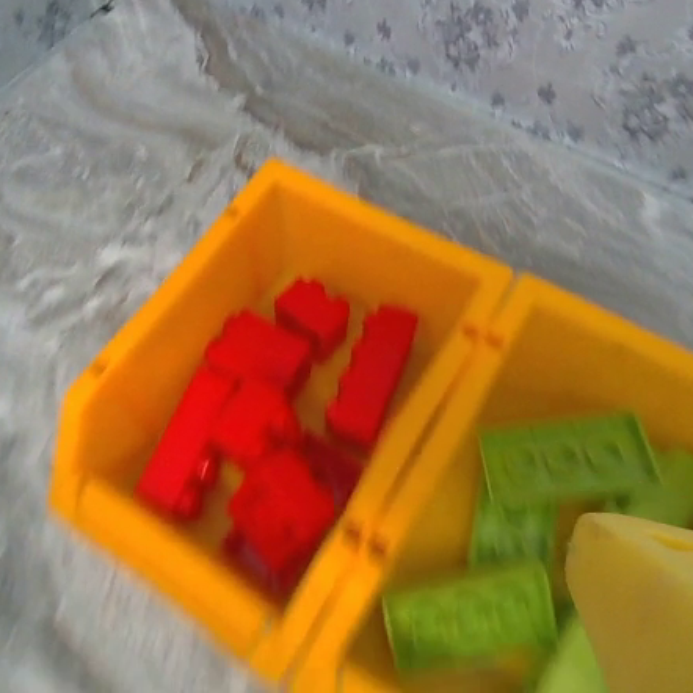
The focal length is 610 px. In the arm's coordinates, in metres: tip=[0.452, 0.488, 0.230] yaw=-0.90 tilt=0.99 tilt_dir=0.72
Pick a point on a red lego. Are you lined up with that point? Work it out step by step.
Red lego: at (355, 417)
Where the gripper would land, going straight down: (295, 623)
Error right in the picture ≈ 0.029 m
Error up in the picture ≈ 0.082 m
Picture right, in the arm's axes = (cos(yaw), sin(yaw)) = (cos(-0.90), sin(-0.90)) = (0.622, -0.783)
Picture up, in the arm's axes = (-sin(yaw), cos(yaw)) = (0.783, 0.622)
Move = error right · picture right + error up · picture up = 0.029 · (0.622, -0.783) + 0.082 · (0.783, 0.622) = (0.082, 0.028) m
Target = tip + move = (0.452, 0.488) + (0.082, 0.028) = (0.534, 0.516) m
Distance to move = √(0.082² + 0.028²) = 0.087 m
Lined up (within 0.02 m)? 0.087 ≥ 0.02, so no
